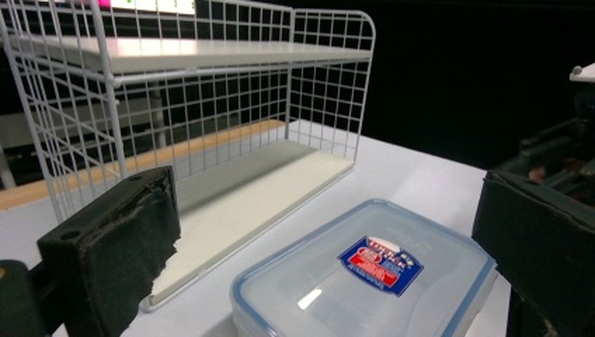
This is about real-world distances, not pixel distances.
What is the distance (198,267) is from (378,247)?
0.164 m

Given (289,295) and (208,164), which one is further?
(208,164)

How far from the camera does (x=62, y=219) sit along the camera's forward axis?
0.328 m

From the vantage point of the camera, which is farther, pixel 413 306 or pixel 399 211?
pixel 399 211

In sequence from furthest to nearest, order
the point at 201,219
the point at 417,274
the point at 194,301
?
the point at 201,219 > the point at 194,301 > the point at 417,274

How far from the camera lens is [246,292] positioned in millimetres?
190

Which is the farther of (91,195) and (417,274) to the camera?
(91,195)

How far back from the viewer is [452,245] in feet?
0.832

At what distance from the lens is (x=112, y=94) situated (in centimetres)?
17.7

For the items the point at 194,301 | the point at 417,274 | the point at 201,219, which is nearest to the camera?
the point at 417,274

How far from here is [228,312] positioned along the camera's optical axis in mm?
255

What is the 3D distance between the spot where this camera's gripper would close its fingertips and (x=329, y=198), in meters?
0.336

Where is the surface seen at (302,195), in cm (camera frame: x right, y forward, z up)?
(0.6, 41.9, -3.7)

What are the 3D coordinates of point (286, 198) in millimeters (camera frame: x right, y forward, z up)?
(-14, 410, -40)

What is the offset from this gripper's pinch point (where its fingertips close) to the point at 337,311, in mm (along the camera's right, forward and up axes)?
(14, 70, -78)

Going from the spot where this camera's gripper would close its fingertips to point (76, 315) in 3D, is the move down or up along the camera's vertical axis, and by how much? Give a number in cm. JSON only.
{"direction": "down", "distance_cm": 2.1}

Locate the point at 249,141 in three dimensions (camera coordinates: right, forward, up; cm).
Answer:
(-9.8, 61.3, 5.6)

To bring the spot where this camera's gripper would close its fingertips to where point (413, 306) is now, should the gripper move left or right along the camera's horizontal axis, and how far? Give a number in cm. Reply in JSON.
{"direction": "right", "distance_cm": 6.4}

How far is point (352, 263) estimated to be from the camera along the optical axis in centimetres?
22.2

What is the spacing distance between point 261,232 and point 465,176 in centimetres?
41.2

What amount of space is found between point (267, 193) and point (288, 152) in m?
0.156

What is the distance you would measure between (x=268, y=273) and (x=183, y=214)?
18.7cm

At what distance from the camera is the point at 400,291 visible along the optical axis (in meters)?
0.201

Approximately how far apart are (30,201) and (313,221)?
0.369m

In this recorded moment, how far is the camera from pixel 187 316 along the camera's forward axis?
248 millimetres

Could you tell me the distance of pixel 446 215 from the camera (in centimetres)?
42.8

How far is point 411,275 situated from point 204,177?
0.320 m
